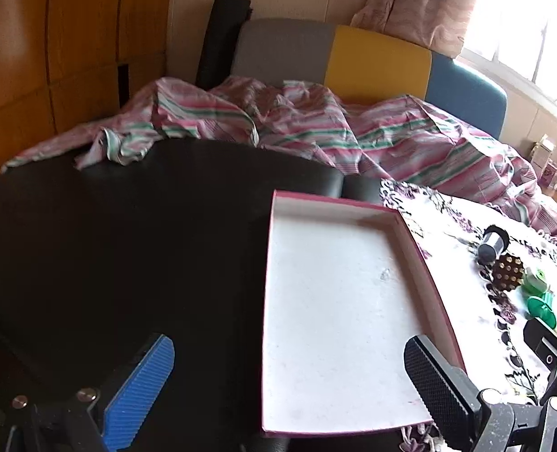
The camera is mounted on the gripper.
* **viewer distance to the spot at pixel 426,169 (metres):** 0.667
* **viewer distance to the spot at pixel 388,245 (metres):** 0.362
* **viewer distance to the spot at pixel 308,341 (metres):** 0.240
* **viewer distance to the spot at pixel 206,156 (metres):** 0.526
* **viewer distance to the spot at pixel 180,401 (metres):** 0.186
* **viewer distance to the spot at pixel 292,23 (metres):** 0.874
